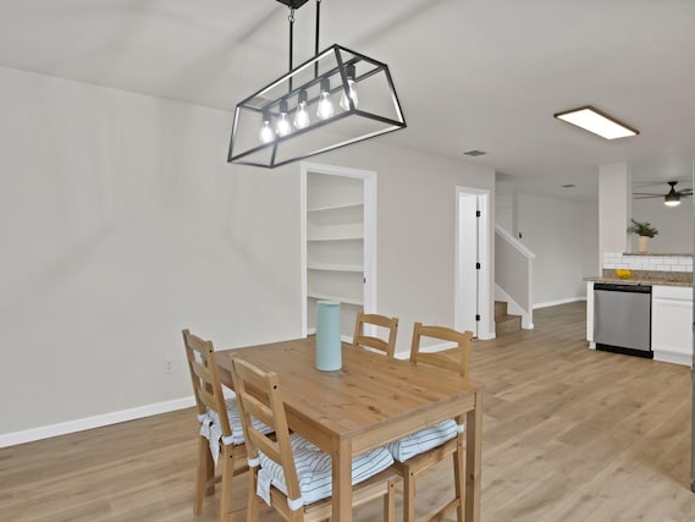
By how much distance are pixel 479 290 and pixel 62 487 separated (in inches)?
206

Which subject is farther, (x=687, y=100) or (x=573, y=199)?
(x=573, y=199)

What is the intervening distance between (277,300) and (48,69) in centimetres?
244

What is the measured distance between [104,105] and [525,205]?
8.19 metres

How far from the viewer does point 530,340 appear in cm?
627

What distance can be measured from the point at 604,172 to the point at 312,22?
17.4 feet

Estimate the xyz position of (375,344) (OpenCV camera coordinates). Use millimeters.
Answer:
(172, 513, 2738)

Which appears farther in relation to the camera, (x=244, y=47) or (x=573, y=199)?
(x=573, y=199)

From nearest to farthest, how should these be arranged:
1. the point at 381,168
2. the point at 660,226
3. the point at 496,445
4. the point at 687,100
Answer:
1. the point at 496,445
2. the point at 687,100
3. the point at 381,168
4. the point at 660,226

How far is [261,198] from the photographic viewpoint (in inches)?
157

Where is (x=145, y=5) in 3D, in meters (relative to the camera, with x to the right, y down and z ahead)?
(-0.98, -1.25, 2.14)

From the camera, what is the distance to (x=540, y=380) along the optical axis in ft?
14.4

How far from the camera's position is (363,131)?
14.5ft

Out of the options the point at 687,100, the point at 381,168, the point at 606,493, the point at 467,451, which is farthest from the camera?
the point at 381,168

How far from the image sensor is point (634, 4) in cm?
215

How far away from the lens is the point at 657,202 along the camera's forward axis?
9.77m

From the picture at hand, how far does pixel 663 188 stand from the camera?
8.68m

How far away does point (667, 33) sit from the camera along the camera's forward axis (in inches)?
95.8

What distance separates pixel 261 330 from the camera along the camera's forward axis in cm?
402

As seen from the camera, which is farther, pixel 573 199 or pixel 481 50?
pixel 573 199

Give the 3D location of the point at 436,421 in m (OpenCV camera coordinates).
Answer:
(0.35, 0.63, 1.74)

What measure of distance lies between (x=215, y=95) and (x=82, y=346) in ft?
6.96

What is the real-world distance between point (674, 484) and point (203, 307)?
3.37 meters
